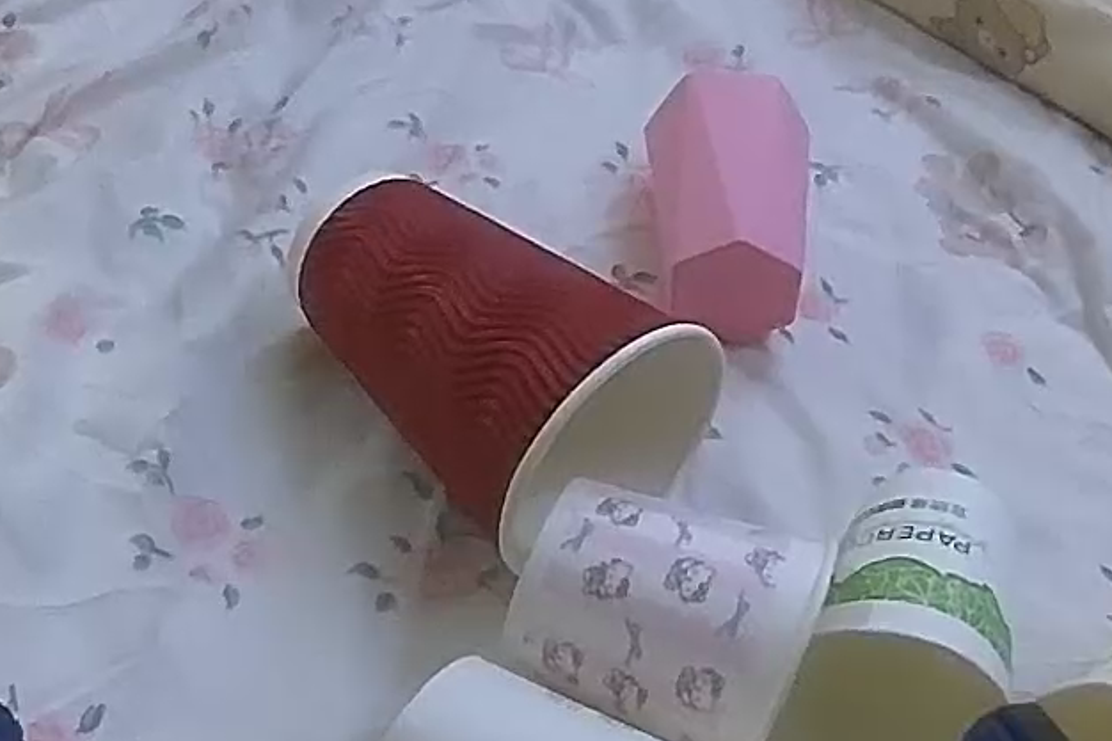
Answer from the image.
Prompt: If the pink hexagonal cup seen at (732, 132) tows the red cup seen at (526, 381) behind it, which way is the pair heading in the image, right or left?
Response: right

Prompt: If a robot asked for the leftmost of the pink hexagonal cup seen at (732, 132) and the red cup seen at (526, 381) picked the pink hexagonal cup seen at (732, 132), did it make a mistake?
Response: yes

